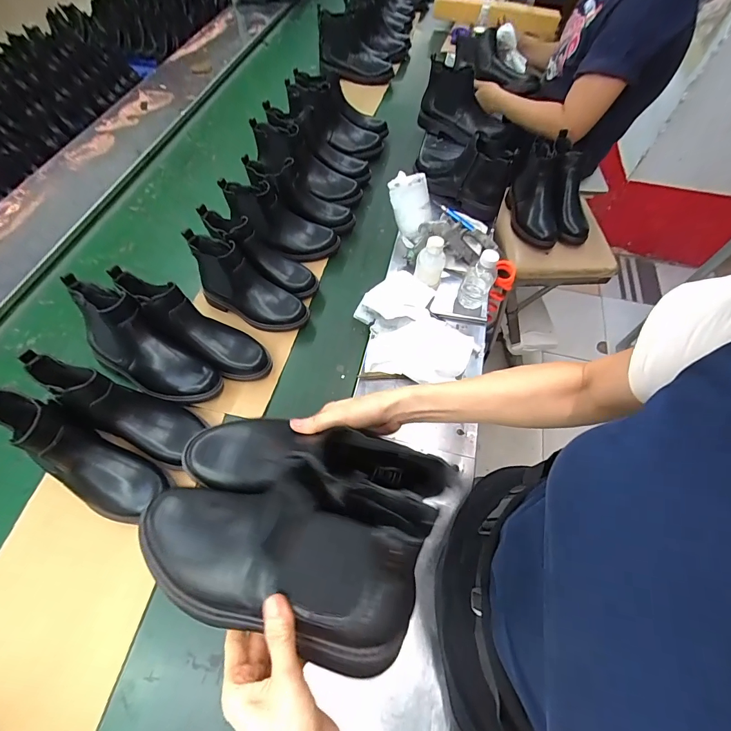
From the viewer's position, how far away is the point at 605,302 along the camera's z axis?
2.032 metres

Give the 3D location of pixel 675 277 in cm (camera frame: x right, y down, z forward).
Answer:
(176.6, -50.1, 211.7)

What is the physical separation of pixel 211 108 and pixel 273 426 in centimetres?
118.0

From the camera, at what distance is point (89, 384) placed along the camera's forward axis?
541mm

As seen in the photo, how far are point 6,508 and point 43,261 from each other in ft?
1.896

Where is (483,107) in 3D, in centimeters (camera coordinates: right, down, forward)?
(36.6, -79.6, 115.0)

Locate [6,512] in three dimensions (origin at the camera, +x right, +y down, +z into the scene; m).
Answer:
(-0.599, 0.245, 0.621)

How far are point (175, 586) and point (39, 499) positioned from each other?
0.436m

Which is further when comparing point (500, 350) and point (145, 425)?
point (500, 350)

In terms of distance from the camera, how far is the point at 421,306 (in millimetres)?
747

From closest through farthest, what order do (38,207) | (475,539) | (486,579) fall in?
(486,579) < (475,539) < (38,207)

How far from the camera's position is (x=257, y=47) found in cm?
158.5

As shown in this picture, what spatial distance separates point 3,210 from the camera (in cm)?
91.4

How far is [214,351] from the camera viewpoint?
695 millimetres

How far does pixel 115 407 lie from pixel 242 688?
472mm

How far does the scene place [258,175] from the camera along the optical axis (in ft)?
2.728

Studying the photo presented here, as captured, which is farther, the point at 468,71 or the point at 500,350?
the point at 500,350

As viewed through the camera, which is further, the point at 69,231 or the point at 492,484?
the point at 69,231

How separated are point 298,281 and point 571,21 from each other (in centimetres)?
115.6

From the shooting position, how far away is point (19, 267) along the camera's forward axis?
857 mm

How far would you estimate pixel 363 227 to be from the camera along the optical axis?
1.007 meters

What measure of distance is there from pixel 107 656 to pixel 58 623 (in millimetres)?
89

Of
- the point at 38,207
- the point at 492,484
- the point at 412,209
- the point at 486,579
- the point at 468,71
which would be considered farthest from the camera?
the point at 468,71
